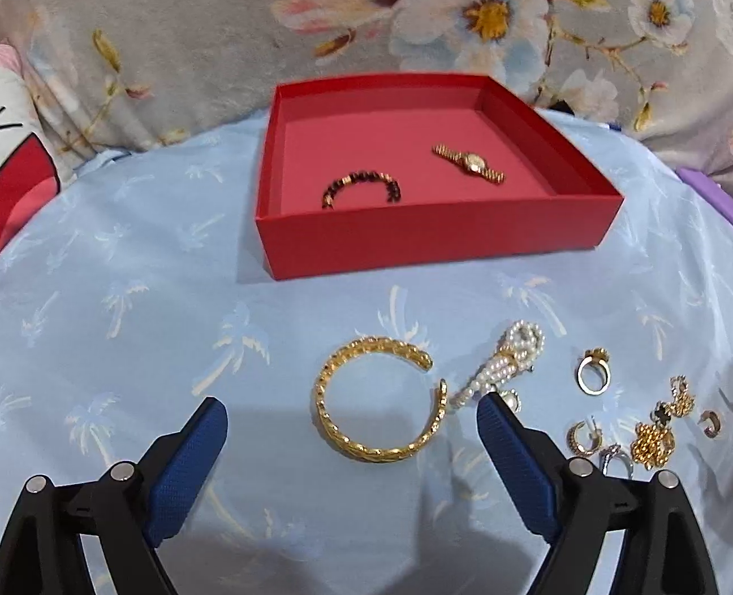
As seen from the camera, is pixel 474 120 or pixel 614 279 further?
pixel 474 120

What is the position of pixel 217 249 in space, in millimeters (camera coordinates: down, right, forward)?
(-34, -103, 224)

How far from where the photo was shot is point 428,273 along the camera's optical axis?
0.21 m

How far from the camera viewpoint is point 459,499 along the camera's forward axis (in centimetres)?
11.6

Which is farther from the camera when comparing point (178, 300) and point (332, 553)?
point (178, 300)

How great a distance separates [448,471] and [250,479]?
0.08m

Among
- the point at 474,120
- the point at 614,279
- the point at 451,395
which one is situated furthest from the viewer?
the point at 474,120

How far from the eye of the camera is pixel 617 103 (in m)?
0.39

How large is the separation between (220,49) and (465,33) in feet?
0.99

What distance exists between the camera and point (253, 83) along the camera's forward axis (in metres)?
0.36

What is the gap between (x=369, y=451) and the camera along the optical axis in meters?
0.13

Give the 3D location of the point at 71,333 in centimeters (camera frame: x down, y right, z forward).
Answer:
(2.3, -19.3, 16.7)

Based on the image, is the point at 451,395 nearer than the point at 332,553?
No

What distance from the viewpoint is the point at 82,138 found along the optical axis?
0.34 meters

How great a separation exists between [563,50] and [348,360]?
0.51 m

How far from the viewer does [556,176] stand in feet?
0.85

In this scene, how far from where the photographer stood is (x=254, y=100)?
380 millimetres

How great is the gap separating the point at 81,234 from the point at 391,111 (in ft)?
1.13

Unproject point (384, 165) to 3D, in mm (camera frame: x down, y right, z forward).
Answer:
(-113, 16, 282)

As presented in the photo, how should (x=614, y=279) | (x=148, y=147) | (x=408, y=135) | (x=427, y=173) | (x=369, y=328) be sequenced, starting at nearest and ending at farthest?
(x=369, y=328) < (x=614, y=279) < (x=427, y=173) < (x=408, y=135) < (x=148, y=147)

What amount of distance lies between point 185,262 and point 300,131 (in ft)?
0.64

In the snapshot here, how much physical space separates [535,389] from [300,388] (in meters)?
0.11

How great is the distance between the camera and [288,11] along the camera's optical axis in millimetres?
290
